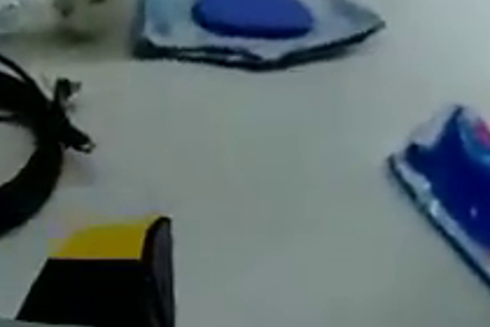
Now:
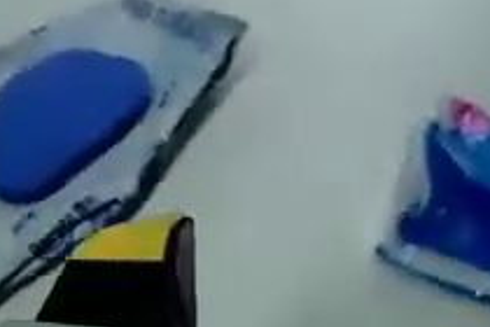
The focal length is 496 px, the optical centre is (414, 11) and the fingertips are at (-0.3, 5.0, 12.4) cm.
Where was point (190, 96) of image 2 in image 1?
[331, 39]
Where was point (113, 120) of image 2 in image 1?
[281, 25]
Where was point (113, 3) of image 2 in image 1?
out of view
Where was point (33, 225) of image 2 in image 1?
[209, 39]
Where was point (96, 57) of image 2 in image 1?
out of view
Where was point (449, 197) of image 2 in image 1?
[443, 151]
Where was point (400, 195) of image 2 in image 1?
[417, 133]
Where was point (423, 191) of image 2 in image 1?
[431, 139]
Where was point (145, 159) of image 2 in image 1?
[288, 50]
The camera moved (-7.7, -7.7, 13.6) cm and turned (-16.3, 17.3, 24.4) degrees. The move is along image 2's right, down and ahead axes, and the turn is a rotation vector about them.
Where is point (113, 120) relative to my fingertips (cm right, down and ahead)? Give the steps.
In image 1: (281, 25)
Lens distortion: too large to triangulate
Depth by eye ≈ 20.9 cm
Right of the camera ≈ -15.0 cm
Down from the camera ≈ 5.4 cm
Offset = (right, down, depth) - fingertips = (-15.0, 5.4, 20.9) - (-0.3, 5.0, 12.4) = (-14.7, 0.4, 8.5) cm
Between the fingers? no
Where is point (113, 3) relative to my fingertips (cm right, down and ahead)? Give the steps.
In image 1: out of view, so can't triangulate
Depth by eye ≈ 28.1 cm
Right of the camera ≈ -19.7 cm
Down from the camera ≈ -0.5 cm
Offset = (right, down, depth) - fingertips = (-19.7, -0.5, 28.1) - (-0.3, 5.0, 12.4) = (-19.4, -5.5, 15.7) cm
Between the fingers? no
